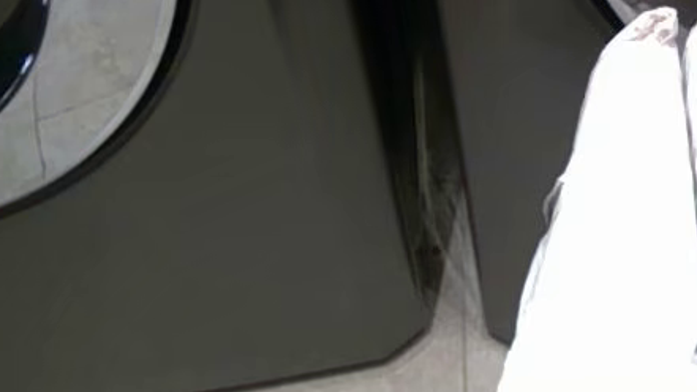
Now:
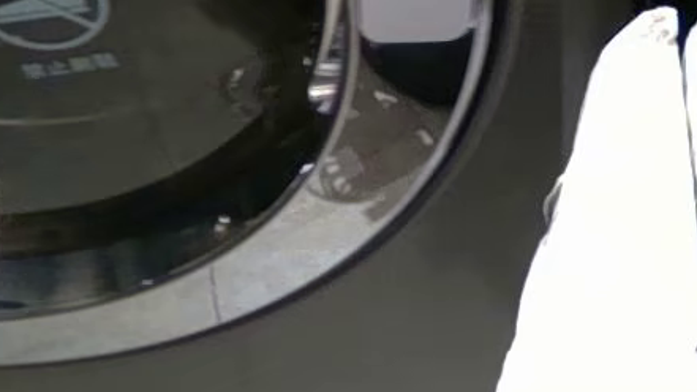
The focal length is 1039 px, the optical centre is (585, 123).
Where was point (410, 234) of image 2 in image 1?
[154, 127]
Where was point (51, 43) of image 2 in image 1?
out of view
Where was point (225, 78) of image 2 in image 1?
out of view
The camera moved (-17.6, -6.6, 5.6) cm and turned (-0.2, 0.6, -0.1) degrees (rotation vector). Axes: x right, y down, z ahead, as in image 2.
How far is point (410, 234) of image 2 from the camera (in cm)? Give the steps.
Same point in image 1: (154, 127)
Lens distortion: small
Corrected for the turn = (154, 127) rotated by (0.2, -0.6, 0.1) degrees = (141, 123)
Disparity in x = 141 - 410 = -269 px
Pixels from centre = 141 - 585 = -444 px
Depth = (focal length · move right - pixels from centre · move ahead) / disparity = (1039 · (-17.6) - (-444) · 5.6) / (-269) = (-18286.4 - (-2486.4)) / (-269) = -15800 / (-269) = 58.7 cm
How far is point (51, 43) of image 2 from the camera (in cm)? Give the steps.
Same point in image 1: out of view, so can't triangulate
Estimated depth ≈ 45.5 cm
